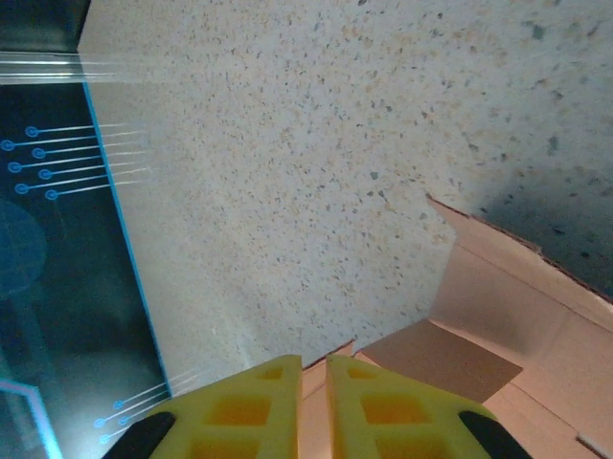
Check: the box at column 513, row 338 lies to the left of the end effector? True or false?
Answer:
False
Along the approach axis only, how far from the fingertips to the box, in centimetres? Tell me briefly.
Answer:
Close to 2.9 centimetres.
